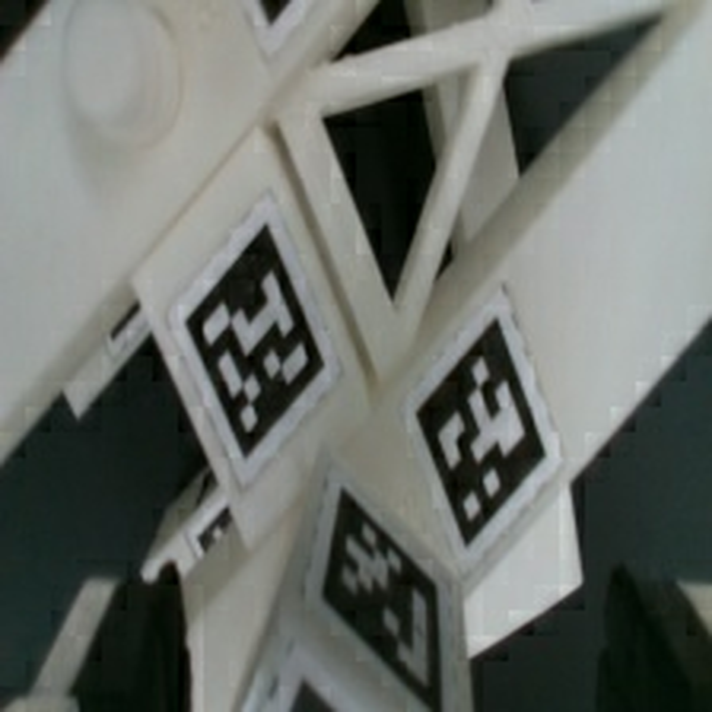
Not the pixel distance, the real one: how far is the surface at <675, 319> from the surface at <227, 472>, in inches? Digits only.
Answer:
3.8
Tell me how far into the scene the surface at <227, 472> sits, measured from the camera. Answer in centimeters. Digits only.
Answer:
10.5
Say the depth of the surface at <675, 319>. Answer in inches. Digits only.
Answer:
4.2
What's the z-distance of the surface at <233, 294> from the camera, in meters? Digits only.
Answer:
0.102
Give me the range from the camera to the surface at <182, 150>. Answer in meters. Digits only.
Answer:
0.098
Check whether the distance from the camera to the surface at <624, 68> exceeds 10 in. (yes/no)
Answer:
no
